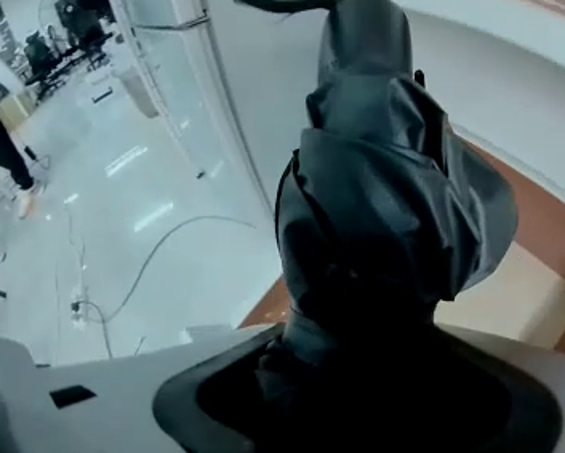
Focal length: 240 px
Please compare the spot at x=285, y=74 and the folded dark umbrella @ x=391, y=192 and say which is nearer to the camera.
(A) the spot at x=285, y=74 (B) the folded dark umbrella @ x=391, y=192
(B) the folded dark umbrella @ x=391, y=192
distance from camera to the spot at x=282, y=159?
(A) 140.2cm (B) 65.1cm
(B) 65.1cm
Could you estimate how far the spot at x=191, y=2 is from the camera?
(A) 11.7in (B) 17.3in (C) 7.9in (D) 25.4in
(A) 11.7in
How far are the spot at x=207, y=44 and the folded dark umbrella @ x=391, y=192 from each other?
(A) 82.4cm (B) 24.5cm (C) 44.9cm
(C) 44.9cm
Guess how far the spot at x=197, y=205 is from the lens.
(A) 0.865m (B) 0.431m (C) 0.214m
(A) 0.865m
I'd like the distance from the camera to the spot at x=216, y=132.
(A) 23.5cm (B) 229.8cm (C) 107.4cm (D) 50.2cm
(D) 50.2cm
